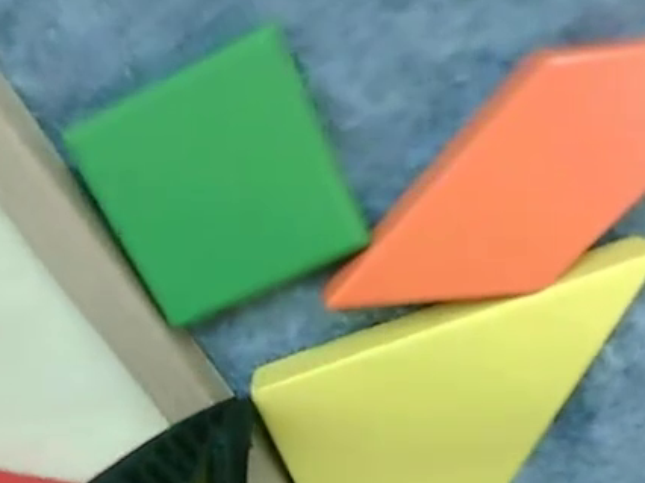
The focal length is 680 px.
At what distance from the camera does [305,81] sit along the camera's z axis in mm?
103

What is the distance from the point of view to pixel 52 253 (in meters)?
0.103

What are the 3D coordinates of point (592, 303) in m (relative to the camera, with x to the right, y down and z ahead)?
(0.041, 0.010, 0.108)

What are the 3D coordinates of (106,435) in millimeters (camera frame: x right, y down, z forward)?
(-39, 35, 121)

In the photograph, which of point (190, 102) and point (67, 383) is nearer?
point (190, 102)

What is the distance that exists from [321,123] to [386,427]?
5.1cm

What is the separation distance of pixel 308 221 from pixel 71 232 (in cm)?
3.6

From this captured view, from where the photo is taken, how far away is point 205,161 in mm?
98

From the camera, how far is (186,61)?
102mm

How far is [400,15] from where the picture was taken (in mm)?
101

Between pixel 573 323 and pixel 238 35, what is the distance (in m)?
0.067

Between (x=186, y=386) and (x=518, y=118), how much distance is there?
2.60 inches

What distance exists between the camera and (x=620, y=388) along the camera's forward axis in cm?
12.3

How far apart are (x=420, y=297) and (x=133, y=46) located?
2.25 inches

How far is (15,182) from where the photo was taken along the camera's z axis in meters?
0.099

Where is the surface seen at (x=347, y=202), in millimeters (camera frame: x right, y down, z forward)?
(4, -6, 101)

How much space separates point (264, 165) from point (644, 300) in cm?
6.8

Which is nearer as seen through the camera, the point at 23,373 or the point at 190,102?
the point at 190,102

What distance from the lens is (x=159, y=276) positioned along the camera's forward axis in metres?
0.104

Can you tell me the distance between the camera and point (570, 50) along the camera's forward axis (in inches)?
3.78
